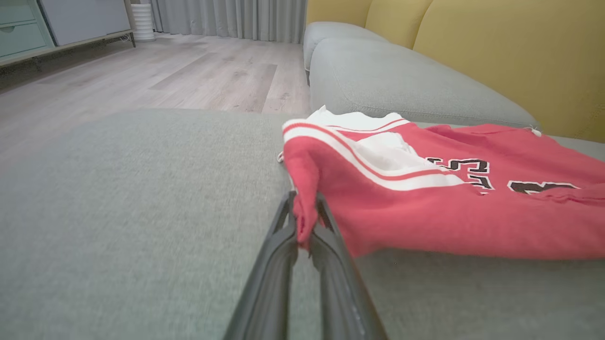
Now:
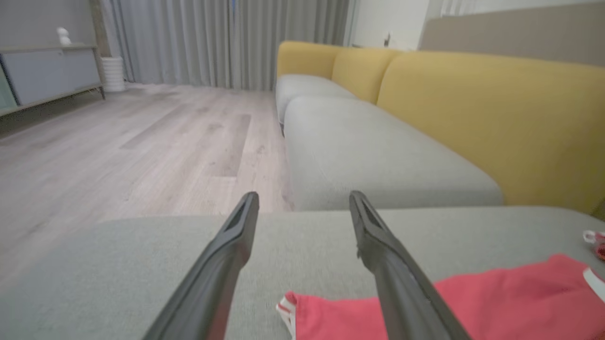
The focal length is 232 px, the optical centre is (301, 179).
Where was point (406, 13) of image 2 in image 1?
out of view
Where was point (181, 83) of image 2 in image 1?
[208, 33]
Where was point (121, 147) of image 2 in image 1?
[150, 88]
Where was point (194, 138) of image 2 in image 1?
[220, 83]
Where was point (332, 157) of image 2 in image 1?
[357, 82]
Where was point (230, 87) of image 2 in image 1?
[257, 38]
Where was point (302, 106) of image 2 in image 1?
[330, 45]
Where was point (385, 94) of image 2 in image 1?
[423, 38]
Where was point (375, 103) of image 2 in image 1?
[411, 47]
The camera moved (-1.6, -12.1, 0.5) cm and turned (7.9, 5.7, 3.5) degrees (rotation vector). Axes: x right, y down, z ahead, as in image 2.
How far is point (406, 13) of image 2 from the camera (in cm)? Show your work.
Match in image 1: out of view, so can't triangulate
Depth ≈ 171.8 cm
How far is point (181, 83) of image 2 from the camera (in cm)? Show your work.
Match in image 1: (208, 33)
Lens distortion: small
With the camera's turn undone = (208, 33) rotated by (-7.9, -5.7, -3.5) degrees = (180, 75)
Disparity in y = 75 - 83 = -8 px, too small to triangulate
Depth ≈ 319.3 cm
